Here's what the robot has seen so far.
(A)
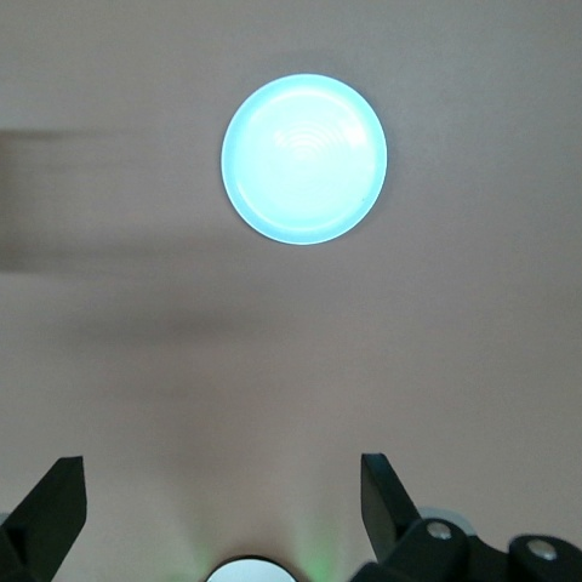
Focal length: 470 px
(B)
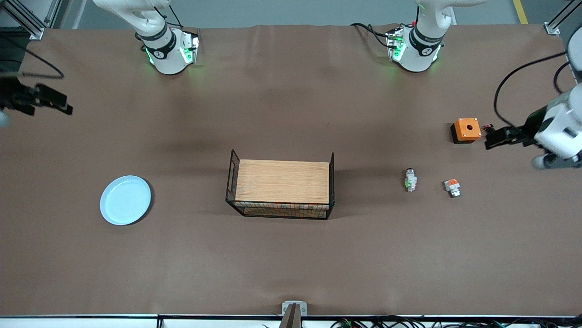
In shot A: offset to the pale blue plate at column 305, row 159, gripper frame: right by 2.9 inches; up by 6.6 inches; forward by 15.6 inches
